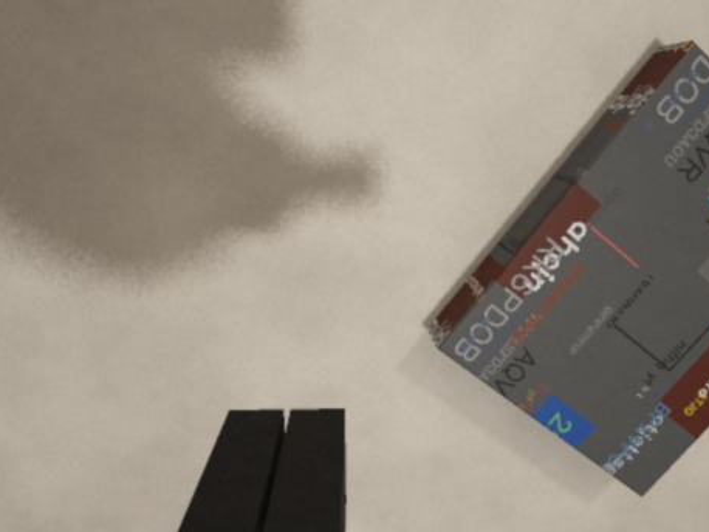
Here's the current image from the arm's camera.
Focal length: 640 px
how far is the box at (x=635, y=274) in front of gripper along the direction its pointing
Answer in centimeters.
12.2 centimeters in the pointing direction.

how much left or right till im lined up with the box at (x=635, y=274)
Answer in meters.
It comes to 0.103 meters to the right.

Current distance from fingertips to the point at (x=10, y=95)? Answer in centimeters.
The fingertips are 17.3 centimeters from the point at (x=10, y=95).

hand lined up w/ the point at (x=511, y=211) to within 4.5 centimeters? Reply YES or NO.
NO

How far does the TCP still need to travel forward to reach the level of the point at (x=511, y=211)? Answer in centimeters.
It's 14.2 centimeters.

